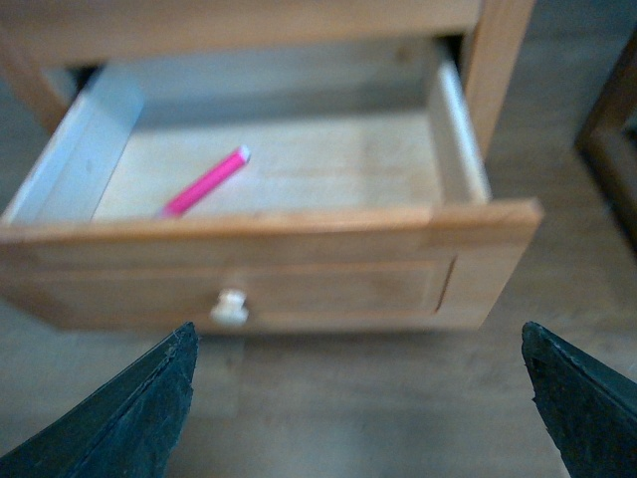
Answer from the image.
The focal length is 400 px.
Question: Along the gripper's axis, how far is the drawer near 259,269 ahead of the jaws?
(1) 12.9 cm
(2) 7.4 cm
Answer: (1) 12.9 cm

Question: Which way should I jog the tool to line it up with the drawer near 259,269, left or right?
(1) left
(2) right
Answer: (1) left

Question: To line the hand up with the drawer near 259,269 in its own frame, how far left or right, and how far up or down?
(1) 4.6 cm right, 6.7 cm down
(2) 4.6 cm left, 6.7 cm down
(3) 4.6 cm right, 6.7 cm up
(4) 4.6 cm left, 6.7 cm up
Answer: (2) 4.6 cm left, 6.7 cm down

